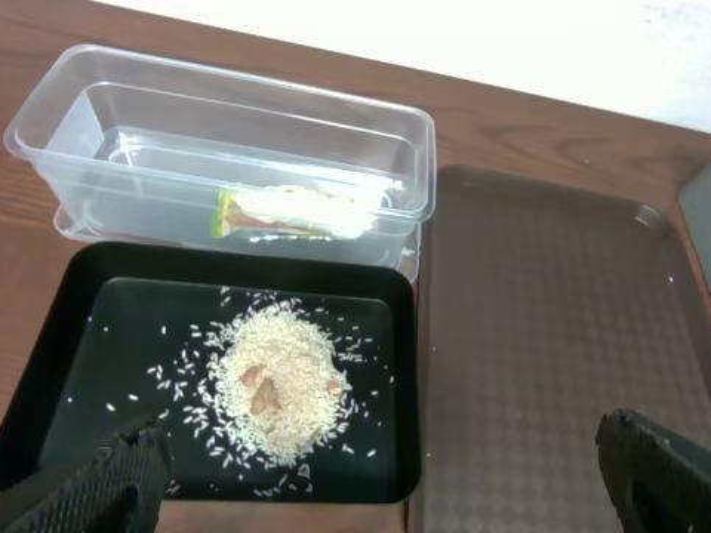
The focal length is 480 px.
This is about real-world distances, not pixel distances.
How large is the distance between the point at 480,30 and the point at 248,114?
0.323m

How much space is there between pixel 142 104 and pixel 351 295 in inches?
10.48

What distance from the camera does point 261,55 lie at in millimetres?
610

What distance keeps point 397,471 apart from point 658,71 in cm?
59.3

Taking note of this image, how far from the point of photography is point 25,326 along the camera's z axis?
0.387 meters

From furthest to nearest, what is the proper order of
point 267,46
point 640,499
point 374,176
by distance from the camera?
1. point 267,46
2. point 374,176
3. point 640,499

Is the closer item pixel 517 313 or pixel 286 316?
pixel 286 316

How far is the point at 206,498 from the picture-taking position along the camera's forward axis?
335mm

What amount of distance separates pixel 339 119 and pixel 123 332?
26.3cm

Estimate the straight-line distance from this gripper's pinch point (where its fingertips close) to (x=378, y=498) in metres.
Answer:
0.288

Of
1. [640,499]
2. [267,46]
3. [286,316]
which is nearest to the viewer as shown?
[640,499]

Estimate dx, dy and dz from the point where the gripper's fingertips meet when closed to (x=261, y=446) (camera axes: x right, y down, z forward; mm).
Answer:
(-73, 98, 262)

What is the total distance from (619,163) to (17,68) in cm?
71.3

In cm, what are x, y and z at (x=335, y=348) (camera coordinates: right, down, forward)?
(-1.6, 6.9, 40.7)

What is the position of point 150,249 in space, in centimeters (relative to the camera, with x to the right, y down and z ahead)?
(-16.6, -1.4, 40.0)

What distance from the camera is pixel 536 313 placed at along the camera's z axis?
453mm

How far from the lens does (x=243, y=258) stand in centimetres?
40.5

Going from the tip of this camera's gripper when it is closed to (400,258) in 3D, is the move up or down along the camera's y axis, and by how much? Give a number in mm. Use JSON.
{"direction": "up", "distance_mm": 42}

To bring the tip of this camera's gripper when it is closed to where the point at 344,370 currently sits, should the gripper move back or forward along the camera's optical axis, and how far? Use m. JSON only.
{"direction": "forward", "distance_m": 0.302}

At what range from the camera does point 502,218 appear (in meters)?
0.513

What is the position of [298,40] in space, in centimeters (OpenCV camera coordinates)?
(-7.3, -29.5, 63.1)

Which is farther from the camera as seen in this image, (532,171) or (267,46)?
(267,46)

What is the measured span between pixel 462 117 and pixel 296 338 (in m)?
0.365

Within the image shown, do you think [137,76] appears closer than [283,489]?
No

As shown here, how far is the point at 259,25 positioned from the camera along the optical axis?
24.43 inches

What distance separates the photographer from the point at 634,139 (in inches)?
24.60

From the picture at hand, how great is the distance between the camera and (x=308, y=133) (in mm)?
472
